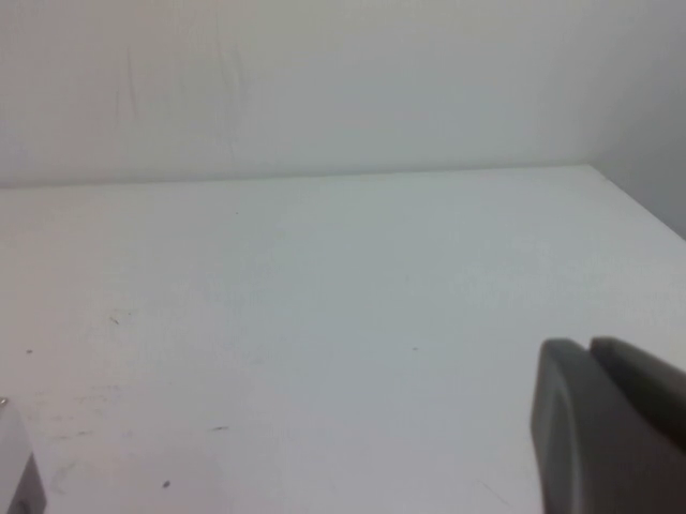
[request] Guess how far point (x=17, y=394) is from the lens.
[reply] About 40.6 centimeters.
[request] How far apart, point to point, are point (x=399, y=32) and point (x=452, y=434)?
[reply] About 41.4 centimeters.
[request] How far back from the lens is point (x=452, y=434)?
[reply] About 36.0 centimeters.
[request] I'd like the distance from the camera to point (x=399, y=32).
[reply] About 62.6 centimeters.
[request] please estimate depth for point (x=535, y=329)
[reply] About 44.9 centimeters.
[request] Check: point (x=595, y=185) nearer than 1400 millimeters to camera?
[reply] Yes.
